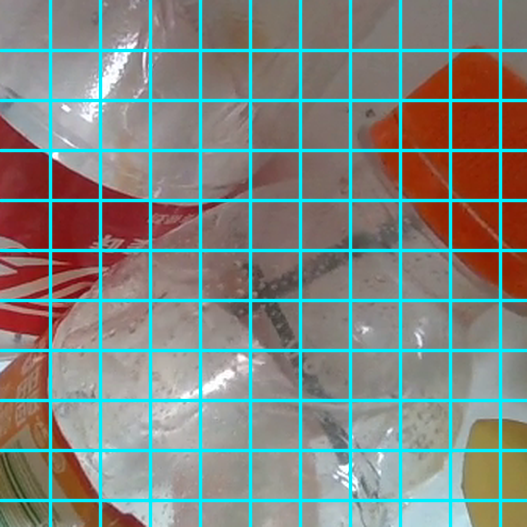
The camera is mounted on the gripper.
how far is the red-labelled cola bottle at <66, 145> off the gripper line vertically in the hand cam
Up by 44 mm.
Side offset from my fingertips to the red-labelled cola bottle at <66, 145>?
Left by 22 mm.
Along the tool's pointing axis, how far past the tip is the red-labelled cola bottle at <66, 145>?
About 16 mm.
